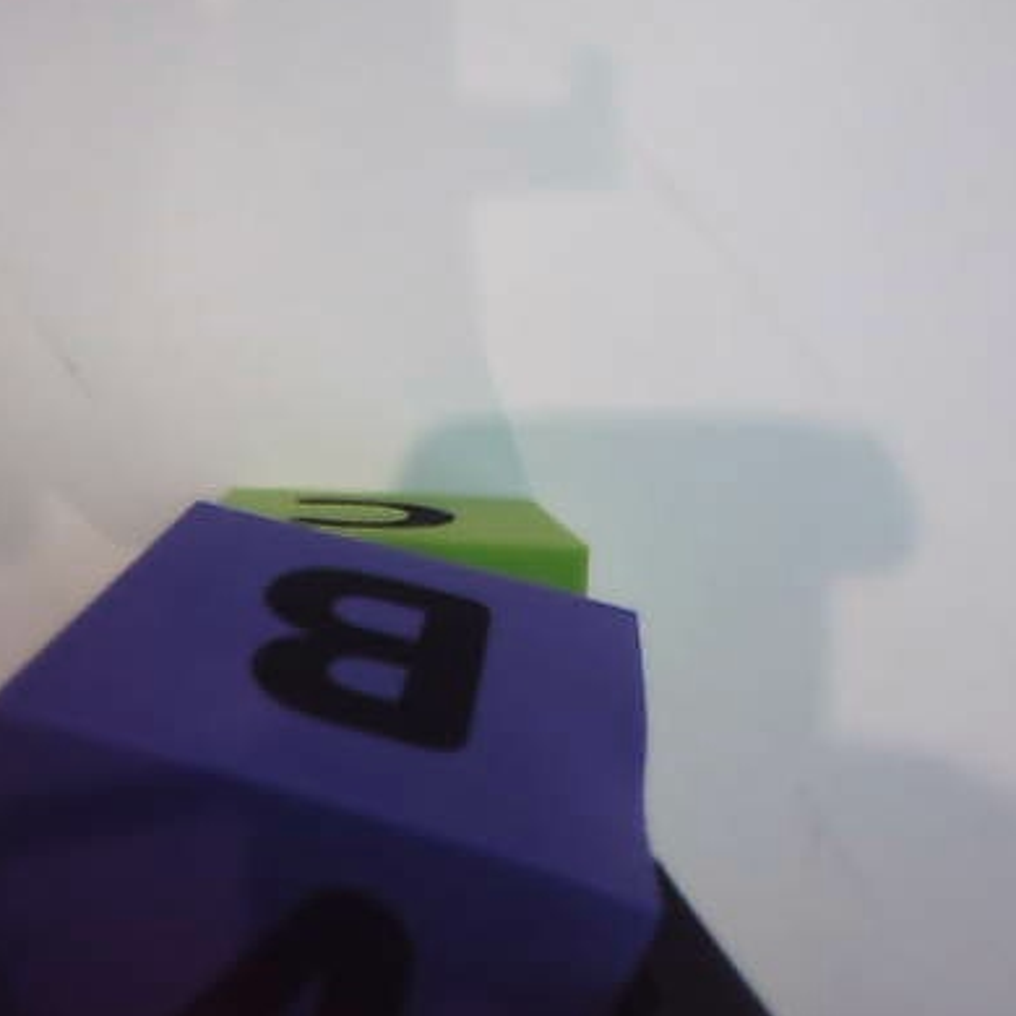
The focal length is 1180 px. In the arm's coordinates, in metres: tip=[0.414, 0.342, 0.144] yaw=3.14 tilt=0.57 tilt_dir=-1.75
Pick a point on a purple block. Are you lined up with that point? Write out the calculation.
Purple block: at (319, 775)
Going straight down, the gripper lands at: (308, 855)
Offset right in the image ≈ 0.001 m
Offset up in the image ≈ 0.010 m
Image right, in the arm's axes = (cos(yaw), sin(yaw)) = (cos(3.14), sin(3.14)) = (-1.000, 0.002)
Image up, in the arm's axes = (-sin(yaw), cos(yaw)) = (-0.002, -1.000)
Move = offset right × image right + offset up × image up = 0.001 × (-1.000, 0.002) + 0.010 × (-0.002, -1.000) = (-0.001, -0.010) m
Goal = tip + move = (0.414, 0.342) + (-0.001, -0.010) = (0.413, 0.332) m
Length of the move = √((-0.001)² + (-0.010)²) = 0.010 m
Lined up (within 0.02 m)? 0.010 < 0.02, so yes
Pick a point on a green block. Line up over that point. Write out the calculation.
Green block: at (498, 535)
Going straight down, the gripper lands at: (308, 855)
Offset right in the image ≈ 0.025 m
Offset up in the image ≈ 0.019 m
Image right, in the arm's axes = (cos(yaw), sin(yaw)) = (cos(3.14), sin(3.14)) = (-1.000, 0.002)
Image up, in the arm's axes = (-sin(yaw), cos(yaw)) = (-0.002, -1.000)
Move = offset right × image right + offset up × image up = 0.025 × (-1.000, 0.002) + 0.019 × (-0.002, -1.000) = (-0.025, -0.019) m
Goal = tip + move = (0.414, 0.342) + (-0.025, -0.019) = (0.389, 0.323) m
Length of the move = √((-0.025)² + (-0.019)²) = 0.031 m
Lined up before the move (within 0.02 m)? 0.031 ≥ 0.02, so no
